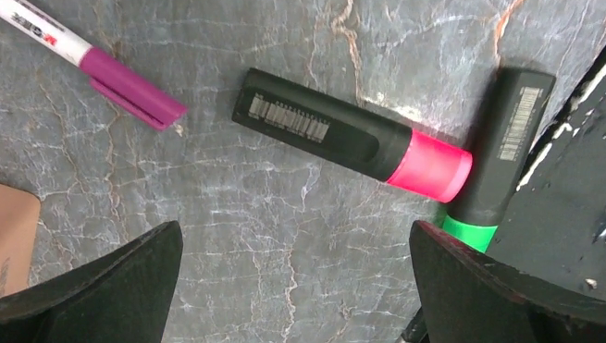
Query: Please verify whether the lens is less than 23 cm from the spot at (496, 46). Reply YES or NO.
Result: YES.
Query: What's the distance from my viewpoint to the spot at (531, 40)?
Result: Approximately 0.168 m.
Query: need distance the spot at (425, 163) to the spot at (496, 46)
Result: Approximately 0.057 m.
